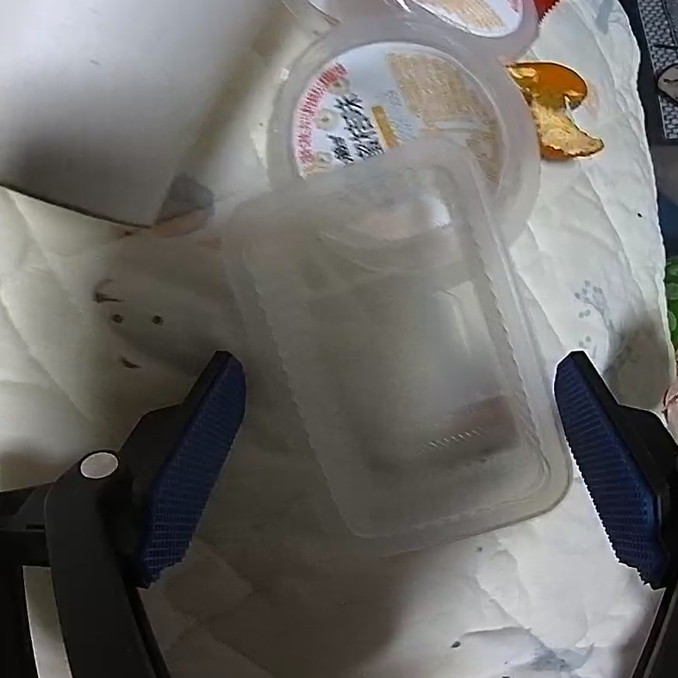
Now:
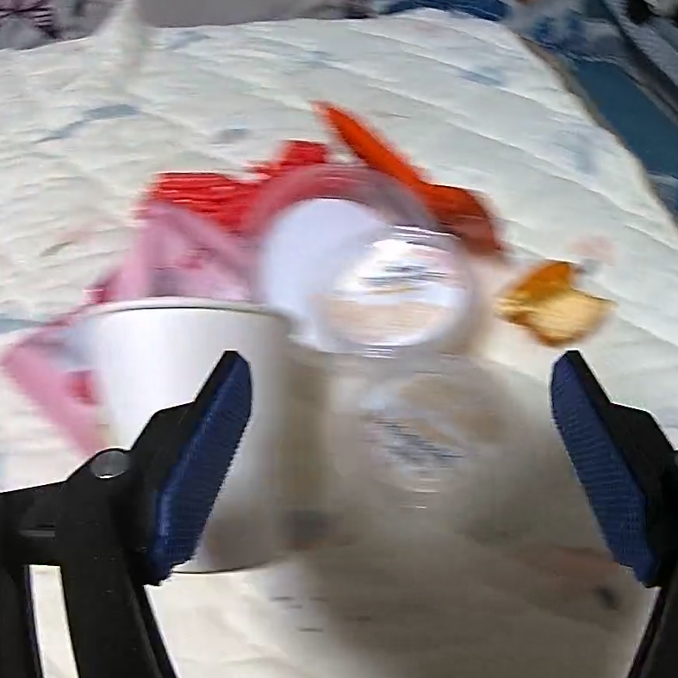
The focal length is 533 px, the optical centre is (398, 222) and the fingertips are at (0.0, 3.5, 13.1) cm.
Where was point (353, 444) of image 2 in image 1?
[292, 113]
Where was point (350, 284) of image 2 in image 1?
out of view
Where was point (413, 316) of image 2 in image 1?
[460, 2]
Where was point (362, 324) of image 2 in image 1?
out of view
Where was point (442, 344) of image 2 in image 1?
[486, 47]
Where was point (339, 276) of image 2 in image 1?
out of view
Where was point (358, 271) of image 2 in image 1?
out of view
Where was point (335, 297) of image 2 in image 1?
out of view
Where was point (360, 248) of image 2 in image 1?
out of view
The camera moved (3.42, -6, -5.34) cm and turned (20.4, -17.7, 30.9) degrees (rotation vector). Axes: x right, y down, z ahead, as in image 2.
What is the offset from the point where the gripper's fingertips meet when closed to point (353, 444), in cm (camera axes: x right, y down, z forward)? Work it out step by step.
Same point in image 1: (292, 113)
Lens distortion: too large to triangulate
Depth by eye: about 20.4 cm
Right of the camera: about -1.8 cm
Down from the camera: about 9.0 cm
Offset = (right, down, depth) - fingertips = (-1.8, 9.0, 20.4) - (0.0, 3.5, 13.1) = (-1.8, 5.5, 7.3) cm
Is that point where the fingertips would close? no
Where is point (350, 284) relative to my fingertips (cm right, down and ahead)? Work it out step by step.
Same point in image 1: out of view, so can't triangulate
Depth by eye: about 21.5 cm
Right of the camera = (x - centre x) * depth / focal length = (350 - 398) * 21.5 / 533 = -1.9 cm
Down from the camera = (y - centre y) * depth / focal length = (284 - 222) * 21.5 / 533 = 2.5 cm
Offset = (right, down, depth) - fingertips = (-1.9, 2.5, 21.5) - (0.0, 3.5, 13.1) = (-1.9, -1.0, 8.4) cm
Is that point where the fingertips would close? no
